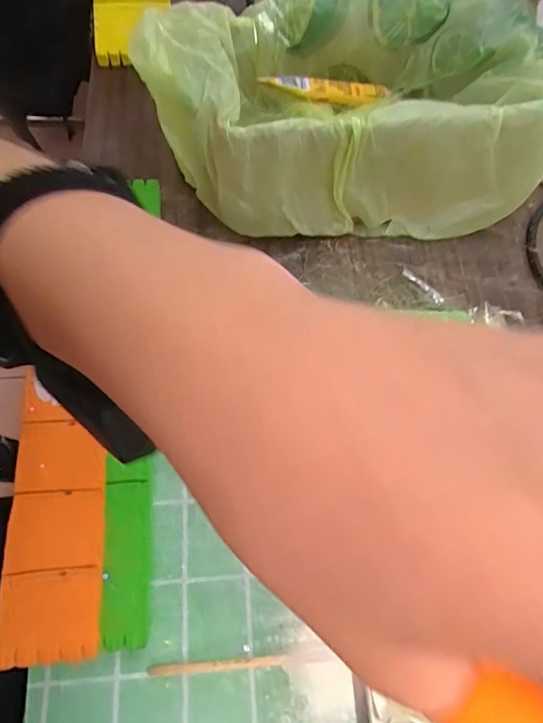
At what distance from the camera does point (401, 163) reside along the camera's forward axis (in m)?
0.345

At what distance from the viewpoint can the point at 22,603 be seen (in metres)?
0.252

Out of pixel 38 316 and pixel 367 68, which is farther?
pixel 367 68

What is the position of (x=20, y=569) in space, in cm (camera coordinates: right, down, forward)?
(-14.0, 11.6, 25.7)

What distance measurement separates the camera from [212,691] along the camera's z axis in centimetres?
26.4

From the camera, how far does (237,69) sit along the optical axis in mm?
366

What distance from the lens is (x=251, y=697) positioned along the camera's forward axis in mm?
263

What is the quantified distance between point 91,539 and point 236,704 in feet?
0.409

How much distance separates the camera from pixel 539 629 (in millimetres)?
65

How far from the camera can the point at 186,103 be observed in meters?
0.329

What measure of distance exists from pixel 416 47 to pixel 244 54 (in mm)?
147

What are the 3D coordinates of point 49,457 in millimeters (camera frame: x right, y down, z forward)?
(-135, 59, 282)

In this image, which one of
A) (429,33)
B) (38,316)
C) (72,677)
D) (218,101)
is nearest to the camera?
(38,316)

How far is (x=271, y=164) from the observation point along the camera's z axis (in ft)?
1.087

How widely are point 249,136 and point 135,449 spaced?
229 mm

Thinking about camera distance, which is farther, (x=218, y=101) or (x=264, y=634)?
(x=218, y=101)

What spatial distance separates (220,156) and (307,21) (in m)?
0.141

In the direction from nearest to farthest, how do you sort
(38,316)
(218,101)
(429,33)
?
(38,316) < (218,101) < (429,33)

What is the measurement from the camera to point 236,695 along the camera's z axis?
26.3 cm

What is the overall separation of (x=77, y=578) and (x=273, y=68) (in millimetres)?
397

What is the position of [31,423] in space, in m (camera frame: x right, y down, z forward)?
(-0.151, 0.039, 0.290)

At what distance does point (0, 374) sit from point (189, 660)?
0.847ft

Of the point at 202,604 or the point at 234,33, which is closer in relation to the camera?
the point at 202,604
